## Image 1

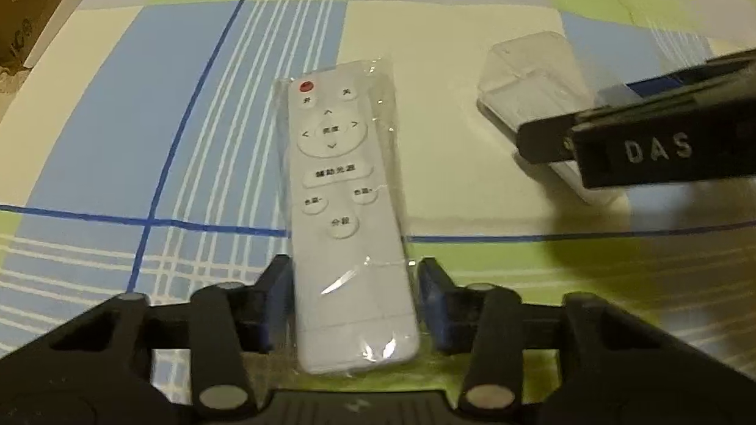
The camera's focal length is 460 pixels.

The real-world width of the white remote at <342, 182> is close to 4 cm.
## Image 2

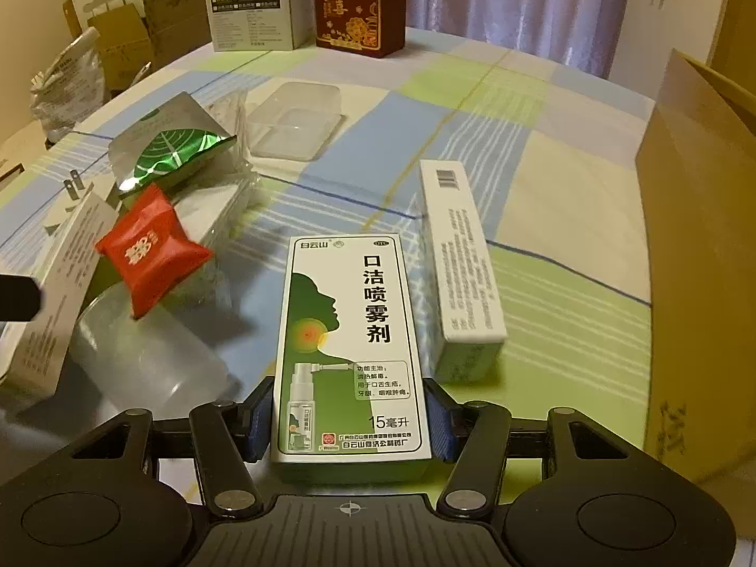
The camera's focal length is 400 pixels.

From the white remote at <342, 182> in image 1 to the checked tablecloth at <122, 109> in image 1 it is 13 cm.
